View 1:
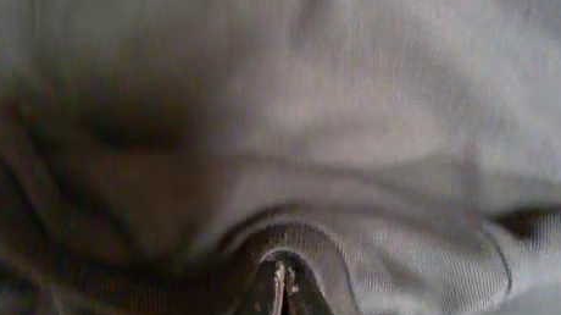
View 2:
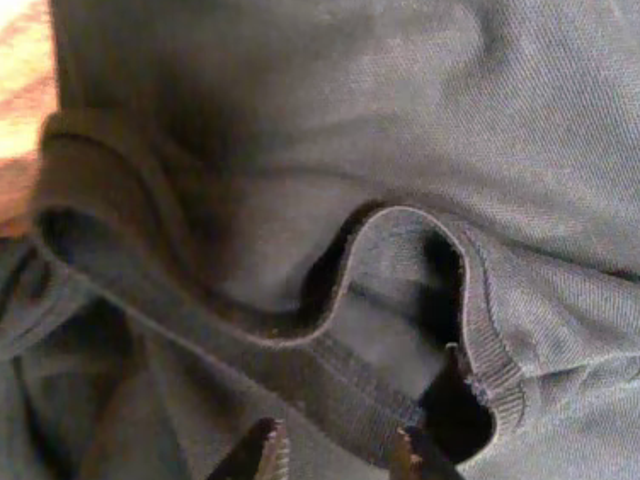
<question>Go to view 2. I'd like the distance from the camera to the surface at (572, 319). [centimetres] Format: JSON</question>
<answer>{"result_cm": 14.3}</answer>
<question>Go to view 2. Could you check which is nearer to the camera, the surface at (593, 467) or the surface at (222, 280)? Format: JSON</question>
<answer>{"result": "surface at (222, 280)"}</answer>
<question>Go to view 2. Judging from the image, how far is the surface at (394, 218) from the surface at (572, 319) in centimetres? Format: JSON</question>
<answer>{"result_cm": 5.7}</answer>
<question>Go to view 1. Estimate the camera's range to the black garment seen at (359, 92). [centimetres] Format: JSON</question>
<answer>{"result_cm": 12.7}</answer>
